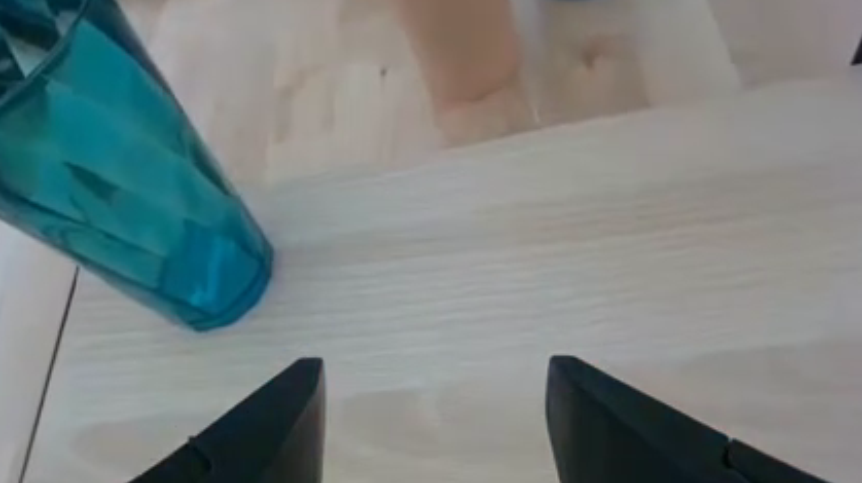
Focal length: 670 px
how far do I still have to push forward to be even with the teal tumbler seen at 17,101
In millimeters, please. 98
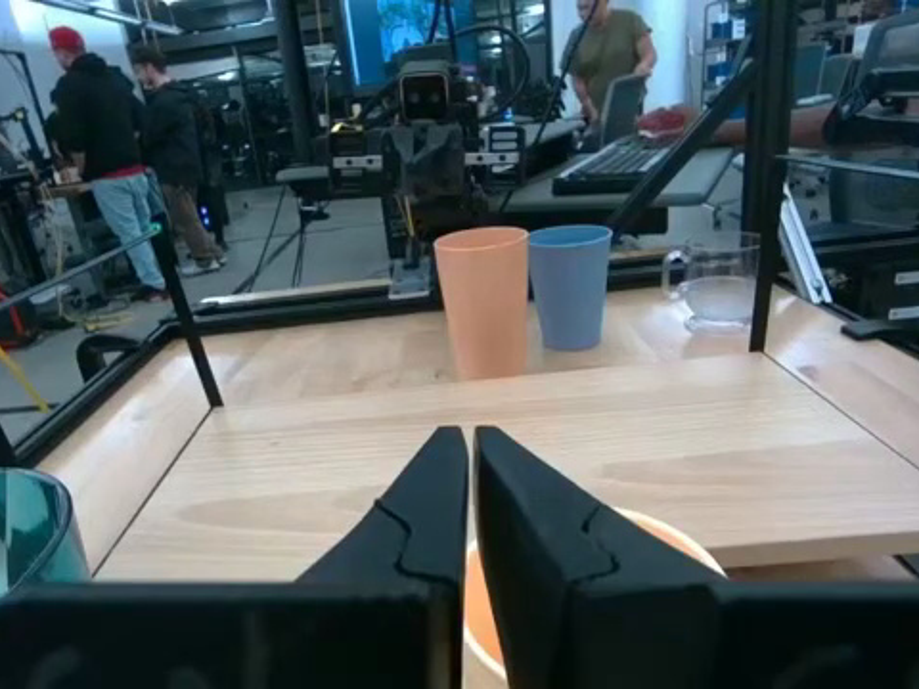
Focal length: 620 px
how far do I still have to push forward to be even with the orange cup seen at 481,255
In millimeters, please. 385
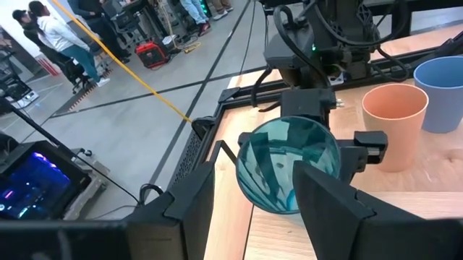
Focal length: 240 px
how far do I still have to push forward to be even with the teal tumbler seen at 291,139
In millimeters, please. 132
